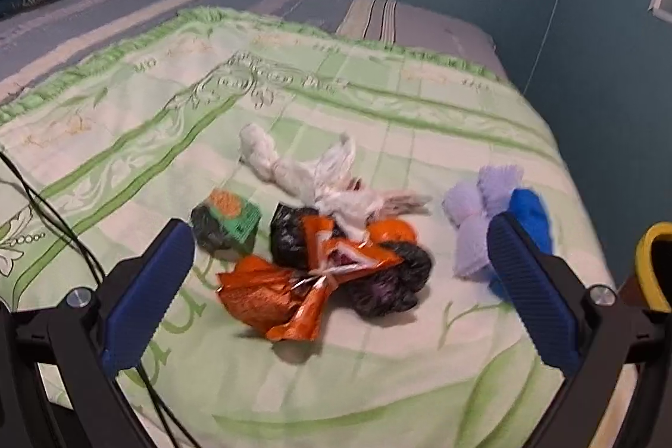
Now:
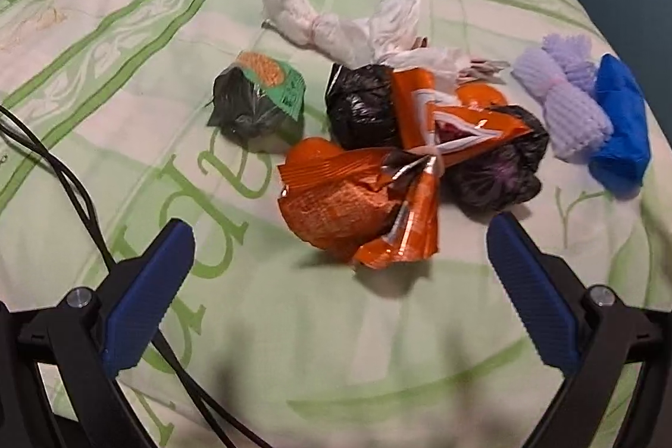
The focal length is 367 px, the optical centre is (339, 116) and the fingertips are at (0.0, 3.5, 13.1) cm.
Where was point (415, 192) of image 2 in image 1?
[306, 298]
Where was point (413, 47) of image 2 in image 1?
[347, 189]
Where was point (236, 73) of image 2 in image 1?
[205, 208]
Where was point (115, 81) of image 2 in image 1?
[126, 193]
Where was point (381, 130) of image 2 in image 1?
[299, 254]
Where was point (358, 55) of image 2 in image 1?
[306, 191]
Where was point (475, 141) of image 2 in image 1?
[357, 268]
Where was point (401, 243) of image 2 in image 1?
[292, 328]
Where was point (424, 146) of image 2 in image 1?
[318, 269]
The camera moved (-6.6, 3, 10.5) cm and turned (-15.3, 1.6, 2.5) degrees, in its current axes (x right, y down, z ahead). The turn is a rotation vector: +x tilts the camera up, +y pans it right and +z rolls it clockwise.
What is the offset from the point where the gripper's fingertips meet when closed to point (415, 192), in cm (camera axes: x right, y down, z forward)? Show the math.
Same point in image 1: (306, 298)
Lens distortion: noticeable, but triangulation still works here
With the camera's turn undone = (306, 298) rotated by (15.3, -1.6, -2.5) degrees = (304, 189)
Shift in x = 304 - 415 = -111 px
Pixels from centre = 304 - 339 = -35 px
Depth = (focal length * move right - pixels from centre * move ahead) / shift = (367 * (-6.6) - (-35) * 10.5) / (-111) = (-2422.2 - (-367.5)) / (-111) = -2054.7 / (-111) = 18.5 cm
Right of the camera = (x - centre x) * depth / focal length = (415 - 339) * 18.5 / 367 = 3.8 cm
Down from the camera = (y - centre y) * depth / focal length = (192 - 116) * 18.5 / 367 = 3.8 cm
From the fingertips = (right, down, depth) - fingertips = (3.8, 3.8, 18.5) - (0.0, 3.5, 13.1) = (3.8, 0.3, 5.4) cm
Is that point where the fingertips would close? no
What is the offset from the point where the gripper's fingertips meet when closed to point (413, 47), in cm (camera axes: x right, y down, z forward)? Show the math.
Same point in image 1: (347, 189)
Lens distortion: small
With the camera's turn undone = (347, 189) rotated by (15.3, -1.6, -2.5) degrees = (338, 90)
Shift in x = 338 - 413 = -75 px
Pixels from centre = 338 - 339 = -1 px
Depth = (focal length * move right - pixels from centre * move ahead) / shift = (367 * (-6.6) - (-1) * 10.5) / (-75) = (-2422.2 - (-10.5)) / (-75) = -2411.7 / (-75) = 32.2 cm
Right of the camera: about 6.6 cm
Down from the camera: about -6.2 cm
From the fingertips = (right, down, depth) - fingertips = (6.6, -6.2, 32.2) - (0.0, 3.5, 13.1) = (6.6, -9.7, 19.1) cm
Is that point where the fingertips would close? no
